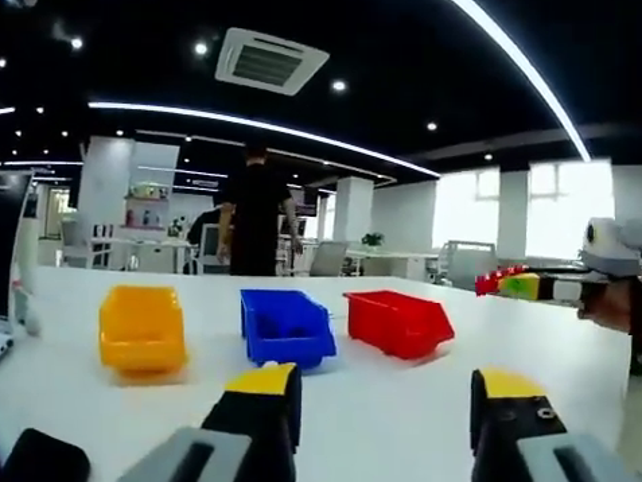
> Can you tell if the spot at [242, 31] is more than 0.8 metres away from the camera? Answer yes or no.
Yes
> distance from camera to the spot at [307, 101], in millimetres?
3544 millimetres
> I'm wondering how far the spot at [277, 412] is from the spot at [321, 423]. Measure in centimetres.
20.0 centimetres
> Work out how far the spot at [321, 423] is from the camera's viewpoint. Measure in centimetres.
23.6 centimetres
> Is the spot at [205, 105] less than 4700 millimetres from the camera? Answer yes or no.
Yes
